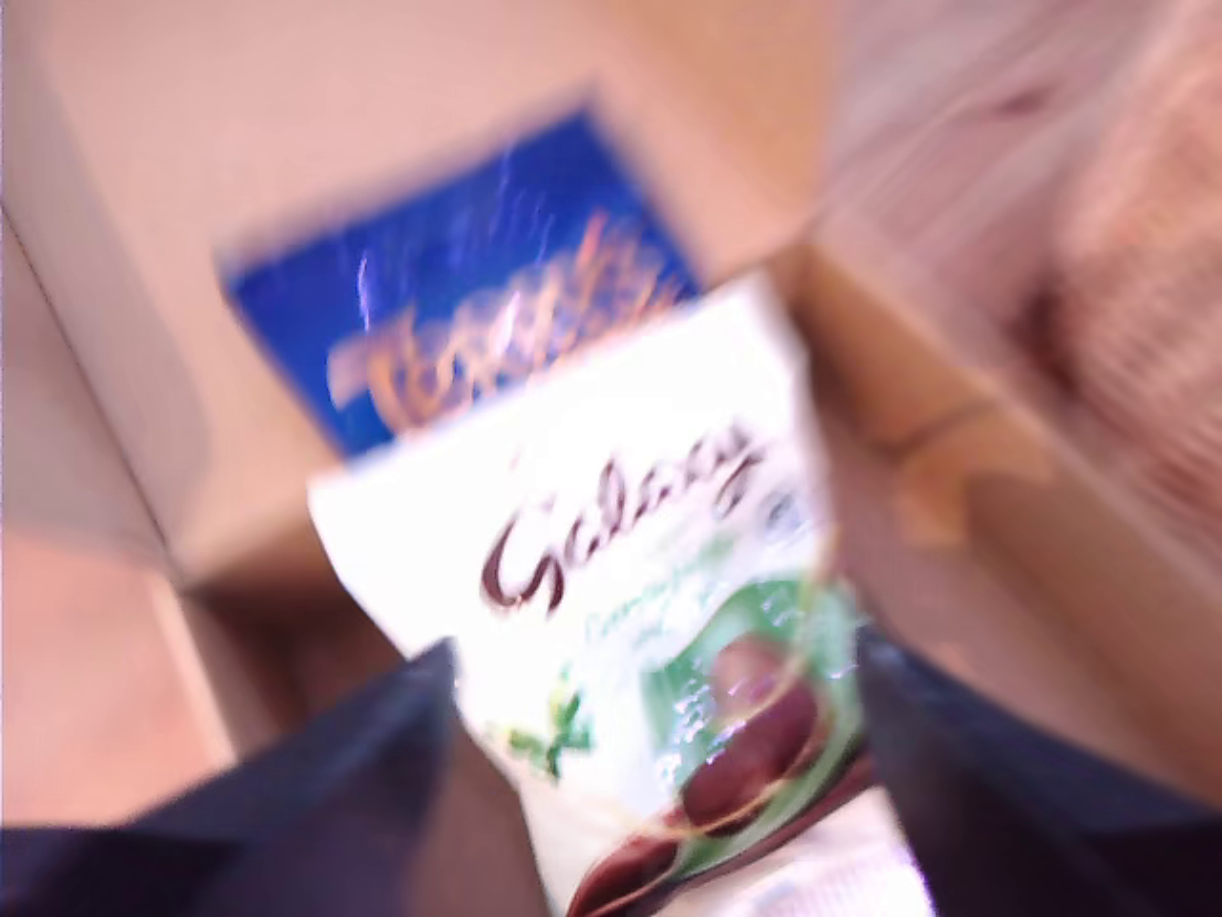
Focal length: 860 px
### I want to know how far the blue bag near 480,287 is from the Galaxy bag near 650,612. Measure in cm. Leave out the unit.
9

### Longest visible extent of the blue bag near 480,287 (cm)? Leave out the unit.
10

